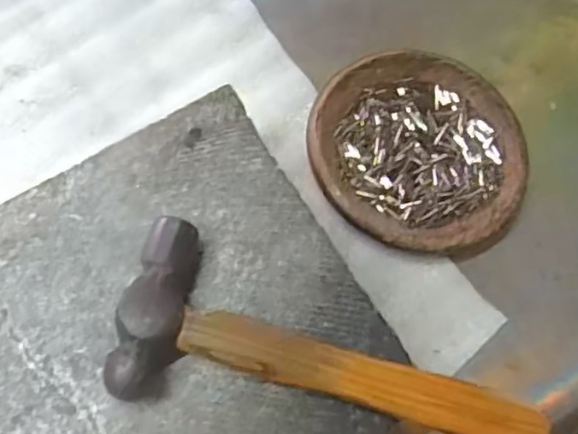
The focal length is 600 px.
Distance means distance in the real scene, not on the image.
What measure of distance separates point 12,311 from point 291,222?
0.11 meters

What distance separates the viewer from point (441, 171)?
0.33 meters

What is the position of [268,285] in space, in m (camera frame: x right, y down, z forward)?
(-0.008, 0.026, 0.240)

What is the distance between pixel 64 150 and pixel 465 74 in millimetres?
223

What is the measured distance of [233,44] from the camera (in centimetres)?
34.3

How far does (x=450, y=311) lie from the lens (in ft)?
1.02

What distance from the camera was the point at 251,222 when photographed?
9.73 inches

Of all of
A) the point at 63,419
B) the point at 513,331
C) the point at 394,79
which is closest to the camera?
the point at 63,419

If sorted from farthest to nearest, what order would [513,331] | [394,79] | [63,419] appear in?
[394,79] → [513,331] → [63,419]

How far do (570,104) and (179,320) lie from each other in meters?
0.27

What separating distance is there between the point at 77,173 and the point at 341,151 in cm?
14.0

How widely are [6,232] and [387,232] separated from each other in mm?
174

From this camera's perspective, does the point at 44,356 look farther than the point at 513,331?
No

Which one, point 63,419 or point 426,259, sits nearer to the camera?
point 63,419

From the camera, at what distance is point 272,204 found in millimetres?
252

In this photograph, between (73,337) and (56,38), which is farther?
(56,38)

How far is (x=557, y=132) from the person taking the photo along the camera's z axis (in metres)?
0.36

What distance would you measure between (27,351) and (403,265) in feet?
0.60

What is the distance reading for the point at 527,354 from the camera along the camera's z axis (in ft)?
1.01

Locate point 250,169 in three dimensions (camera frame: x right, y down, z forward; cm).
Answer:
(-1.7, -2.0, 25.5)

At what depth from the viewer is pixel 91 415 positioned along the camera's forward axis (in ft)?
0.70

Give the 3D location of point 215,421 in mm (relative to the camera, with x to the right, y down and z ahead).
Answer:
(-27, 72, 221)

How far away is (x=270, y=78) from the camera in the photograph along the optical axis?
1.104 feet
